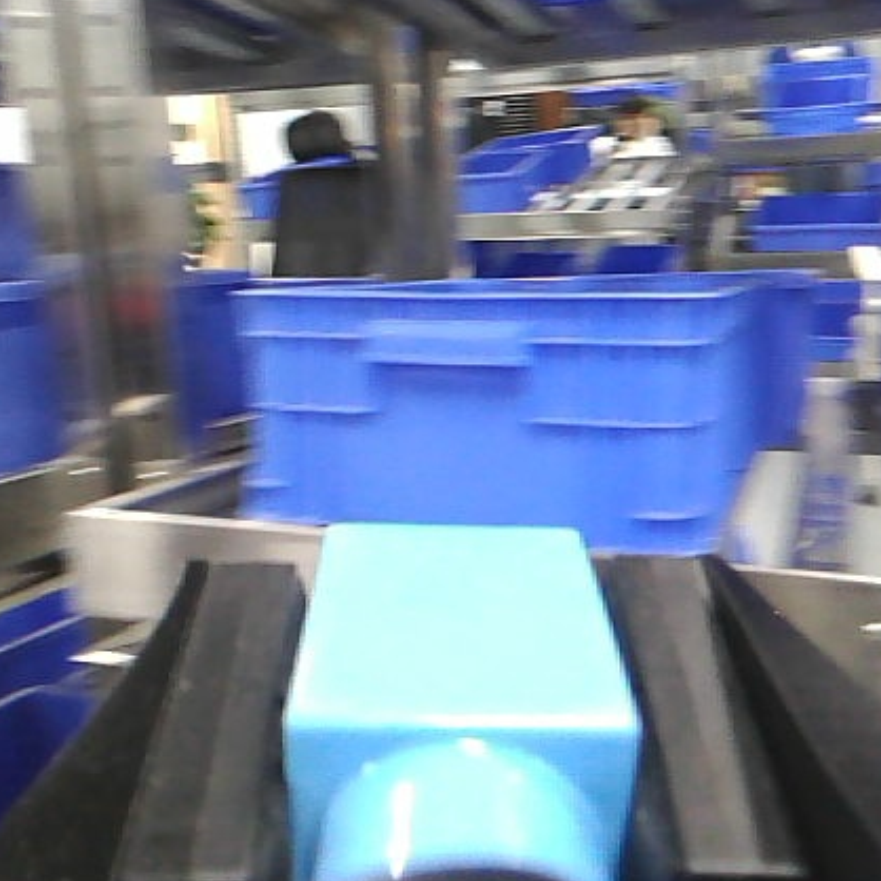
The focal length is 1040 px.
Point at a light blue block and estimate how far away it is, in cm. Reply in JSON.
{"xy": [460, 627], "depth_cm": 10.0}
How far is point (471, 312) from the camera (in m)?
0.640
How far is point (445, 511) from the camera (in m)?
0.667
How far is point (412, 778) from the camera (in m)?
0.085
